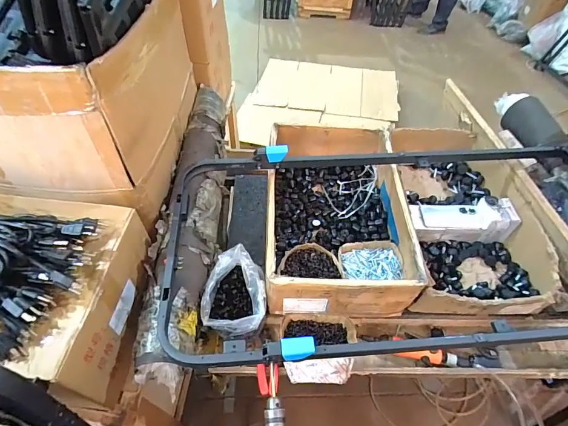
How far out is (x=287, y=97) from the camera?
94.05 inches

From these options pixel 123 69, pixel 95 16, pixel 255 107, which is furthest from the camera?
pixel 255 107

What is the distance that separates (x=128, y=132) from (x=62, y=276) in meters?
0.283

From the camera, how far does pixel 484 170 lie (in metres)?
1.104

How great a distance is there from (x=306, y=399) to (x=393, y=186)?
890 millimetres

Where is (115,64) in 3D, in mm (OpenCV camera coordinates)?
(-285, -252, 584)

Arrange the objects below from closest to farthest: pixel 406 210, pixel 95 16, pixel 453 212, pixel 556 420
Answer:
pixel 95 16
pixel 406 210
pixel 453 212
pixel 556 420

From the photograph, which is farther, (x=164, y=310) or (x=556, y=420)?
(x=556, y=420)

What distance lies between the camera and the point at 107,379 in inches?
26.56

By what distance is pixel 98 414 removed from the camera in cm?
73.6

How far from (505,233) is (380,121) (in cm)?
145.9

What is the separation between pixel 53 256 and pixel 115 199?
19.2 cm

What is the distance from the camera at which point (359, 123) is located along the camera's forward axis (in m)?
2.285

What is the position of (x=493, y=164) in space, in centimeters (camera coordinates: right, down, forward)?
(63.7, -14.8, 105.1)

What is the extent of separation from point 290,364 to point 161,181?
527 mm

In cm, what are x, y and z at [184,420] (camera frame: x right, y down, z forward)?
(-37.3, 78.3, 130.0)

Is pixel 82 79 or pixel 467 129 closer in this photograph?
pixel 82 79

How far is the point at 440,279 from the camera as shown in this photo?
0.911 m

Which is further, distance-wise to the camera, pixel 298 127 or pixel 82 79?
pixel 298 127

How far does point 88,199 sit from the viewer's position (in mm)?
735

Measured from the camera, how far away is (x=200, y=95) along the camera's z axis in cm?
108.3

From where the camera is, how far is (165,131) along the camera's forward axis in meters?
0.826

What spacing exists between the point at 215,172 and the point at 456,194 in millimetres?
766
